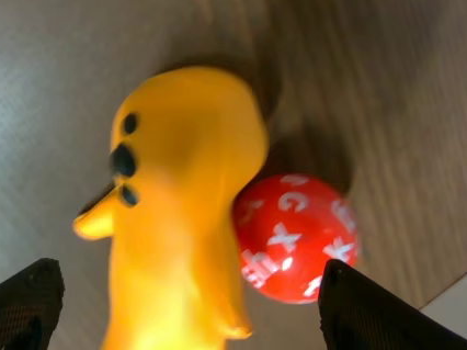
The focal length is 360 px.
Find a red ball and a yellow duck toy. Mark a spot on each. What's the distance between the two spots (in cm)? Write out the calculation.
Red ball: pixel (293, 216), depth ≈ 16.2 cm
Yellow duck toy: pixel (188, 134), depth ≈ 13.2 cm
Offset across the image ≈ 6.0 cm
Depth offset = 16.2 - 13.2 = 3.0 cm
Distance = sqrt(offset across the image^2 + depth offset^2) = sqrt(6.0^2 + 3.0^2) = 6.7 cm
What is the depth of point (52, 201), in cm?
19.0
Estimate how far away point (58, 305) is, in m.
0.098
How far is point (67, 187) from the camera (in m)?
0.190
